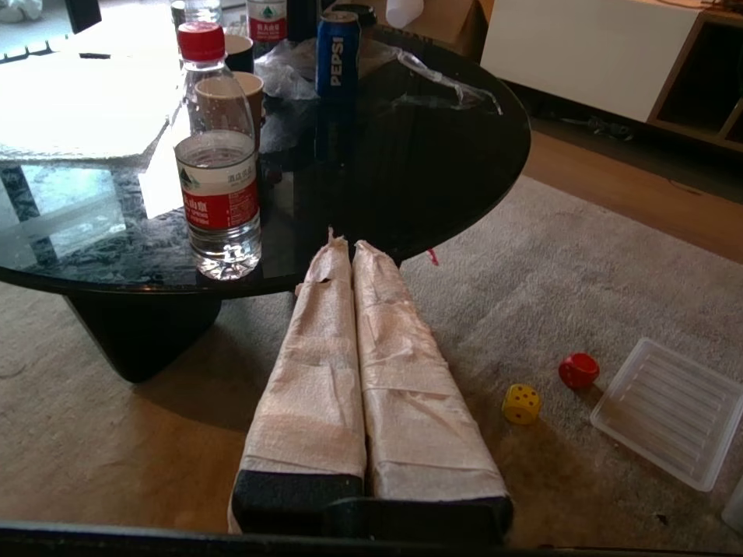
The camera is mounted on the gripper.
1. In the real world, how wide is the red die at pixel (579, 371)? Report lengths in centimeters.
6.6 cm.
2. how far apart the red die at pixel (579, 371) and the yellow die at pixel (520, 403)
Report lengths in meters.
0.148 m.
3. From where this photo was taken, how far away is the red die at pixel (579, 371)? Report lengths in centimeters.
90.8 cm.
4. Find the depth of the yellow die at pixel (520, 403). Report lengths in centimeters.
85.5 cm.
